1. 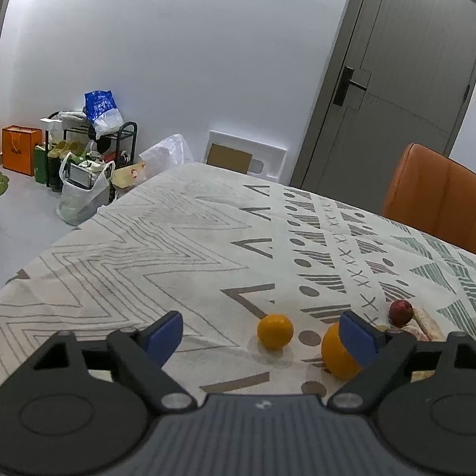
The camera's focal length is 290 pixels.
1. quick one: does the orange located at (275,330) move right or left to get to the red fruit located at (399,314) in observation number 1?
right
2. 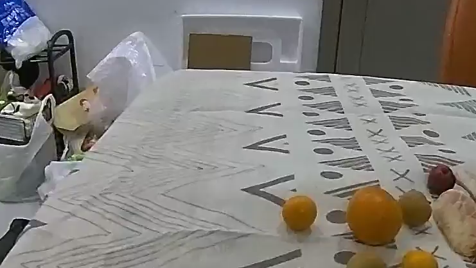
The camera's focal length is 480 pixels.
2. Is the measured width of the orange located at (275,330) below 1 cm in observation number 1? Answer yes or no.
no
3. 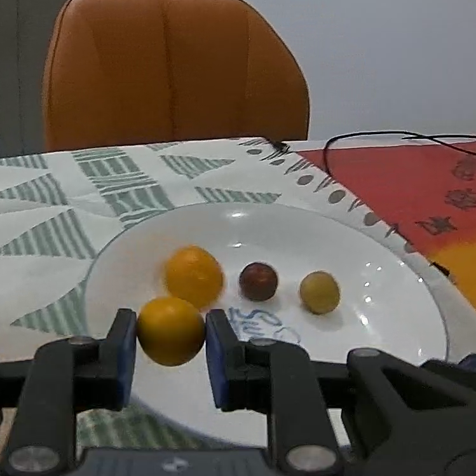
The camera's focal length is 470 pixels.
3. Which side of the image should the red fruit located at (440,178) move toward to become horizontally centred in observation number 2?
left
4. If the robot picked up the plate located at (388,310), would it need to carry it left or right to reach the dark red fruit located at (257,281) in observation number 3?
left
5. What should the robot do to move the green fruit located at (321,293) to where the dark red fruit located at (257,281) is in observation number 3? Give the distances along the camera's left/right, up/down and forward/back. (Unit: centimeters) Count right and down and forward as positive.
[-4, -1, 1]
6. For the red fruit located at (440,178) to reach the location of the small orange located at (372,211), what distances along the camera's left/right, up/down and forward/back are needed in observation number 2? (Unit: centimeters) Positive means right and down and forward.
[-7, 3, -7]
